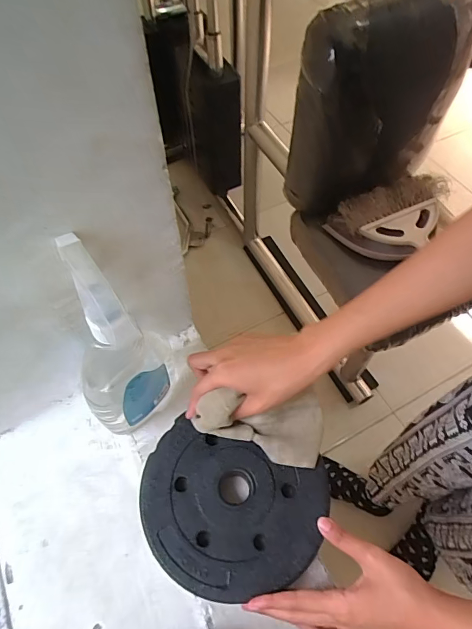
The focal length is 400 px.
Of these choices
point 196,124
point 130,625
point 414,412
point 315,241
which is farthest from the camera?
point 196,124

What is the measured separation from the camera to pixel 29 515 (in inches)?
15.62

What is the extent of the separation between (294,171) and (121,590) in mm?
557

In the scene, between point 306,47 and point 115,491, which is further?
point 306,47

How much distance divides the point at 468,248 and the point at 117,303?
266 millimetres

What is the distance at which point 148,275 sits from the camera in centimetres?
37.3

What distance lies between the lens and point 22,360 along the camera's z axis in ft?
1.21

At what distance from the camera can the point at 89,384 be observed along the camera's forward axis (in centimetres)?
37.3

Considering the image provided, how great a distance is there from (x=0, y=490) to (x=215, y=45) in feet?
3.26

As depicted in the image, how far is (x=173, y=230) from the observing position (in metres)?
0.35

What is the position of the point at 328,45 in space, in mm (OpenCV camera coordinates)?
(106, -310, 460)

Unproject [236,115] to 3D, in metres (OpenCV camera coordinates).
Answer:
(0.003, -0.619, 1.243)

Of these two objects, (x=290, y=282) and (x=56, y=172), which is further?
(x=290, y=282)

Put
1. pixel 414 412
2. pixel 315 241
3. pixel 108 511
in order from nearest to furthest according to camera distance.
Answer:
pixel 108 511 < pixel 315 241 < pixel 414 412

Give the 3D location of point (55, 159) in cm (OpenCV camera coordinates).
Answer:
(-10.9, -9.4, 24.2)

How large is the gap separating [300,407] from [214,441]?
0.09 metres

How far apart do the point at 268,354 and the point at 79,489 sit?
24.0 cm

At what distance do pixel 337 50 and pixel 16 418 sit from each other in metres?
0.55

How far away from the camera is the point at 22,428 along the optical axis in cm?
43.6

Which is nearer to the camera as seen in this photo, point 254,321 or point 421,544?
point 421,544

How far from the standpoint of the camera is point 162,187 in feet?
1.01

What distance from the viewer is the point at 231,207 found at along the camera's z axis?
1.34 metres

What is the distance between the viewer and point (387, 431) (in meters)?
1.01
